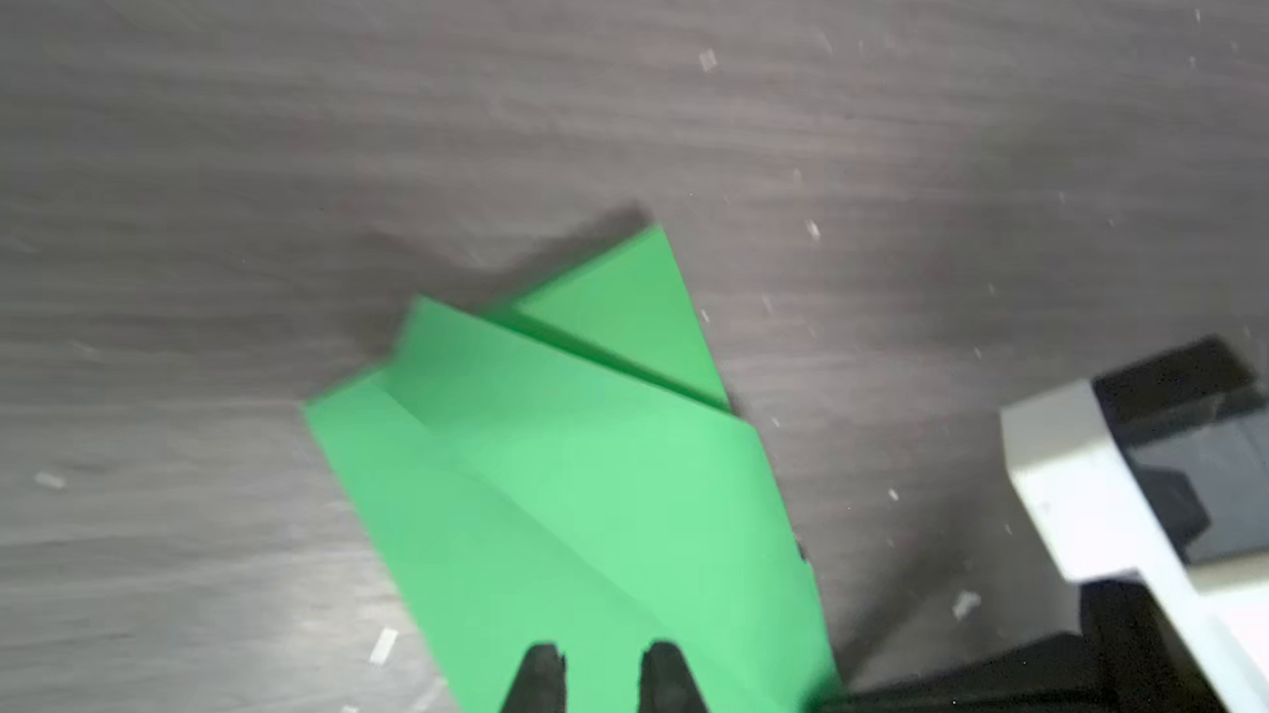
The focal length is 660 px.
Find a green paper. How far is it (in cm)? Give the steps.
Position in the image: (545, 456)
Edges: (432, 651), (777, 492)
Apparent span = √((777 − 432)² + (651 − 492)²) = 380 px
True span ≈ 10.2 cm
Distance = focal length × true span ÷ apparent span = 660 × 10.2 ÷ 380 = 17.7 cm
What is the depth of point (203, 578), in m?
0.151
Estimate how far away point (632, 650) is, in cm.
18.3
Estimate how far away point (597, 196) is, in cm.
16.9
